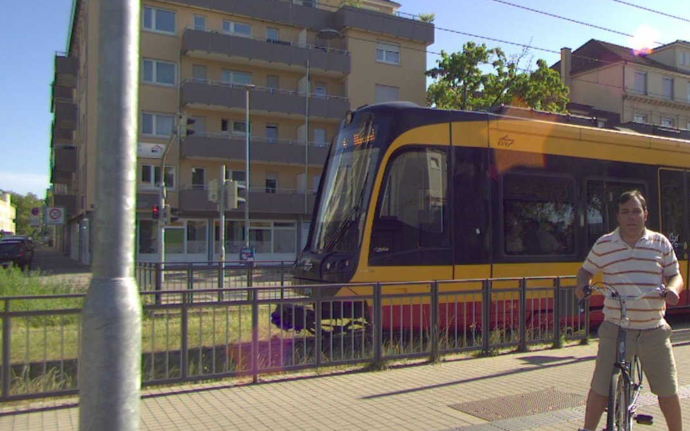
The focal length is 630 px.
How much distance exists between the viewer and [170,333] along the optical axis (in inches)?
371

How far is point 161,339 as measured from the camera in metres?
9.39

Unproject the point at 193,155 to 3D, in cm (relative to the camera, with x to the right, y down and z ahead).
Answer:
(-830, -320, 3664)

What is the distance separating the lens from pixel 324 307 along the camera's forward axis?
793 cm

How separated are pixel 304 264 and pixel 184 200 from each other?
28.2 metres

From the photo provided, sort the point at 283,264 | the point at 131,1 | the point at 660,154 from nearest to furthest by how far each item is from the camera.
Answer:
the point at 131,1, the point at 283,264, the point at 660,154

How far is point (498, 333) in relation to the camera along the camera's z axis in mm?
9020

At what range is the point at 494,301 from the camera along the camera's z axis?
8.71 metres

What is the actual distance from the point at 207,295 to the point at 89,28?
194 inches

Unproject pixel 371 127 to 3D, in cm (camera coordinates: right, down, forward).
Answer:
(37, -110, 825)

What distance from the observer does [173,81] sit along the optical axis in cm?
3629

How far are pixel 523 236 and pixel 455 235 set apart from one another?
5.85ft

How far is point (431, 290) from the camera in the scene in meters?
7.57

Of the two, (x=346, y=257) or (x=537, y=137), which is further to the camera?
(x=537, y=137)

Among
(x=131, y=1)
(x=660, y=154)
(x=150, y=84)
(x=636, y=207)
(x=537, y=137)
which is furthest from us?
(x=150, y=84)

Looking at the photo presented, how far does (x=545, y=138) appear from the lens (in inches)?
368

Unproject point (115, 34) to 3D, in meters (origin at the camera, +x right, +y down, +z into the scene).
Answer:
(-0.65, -0.50, 1.90)

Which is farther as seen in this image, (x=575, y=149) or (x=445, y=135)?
(x=575, y=149)

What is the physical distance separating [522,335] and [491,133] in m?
2.80

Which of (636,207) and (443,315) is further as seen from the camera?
(443,315)

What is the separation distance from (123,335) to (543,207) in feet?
20.7

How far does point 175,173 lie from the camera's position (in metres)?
36.2

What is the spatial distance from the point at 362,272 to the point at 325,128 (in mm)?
1811
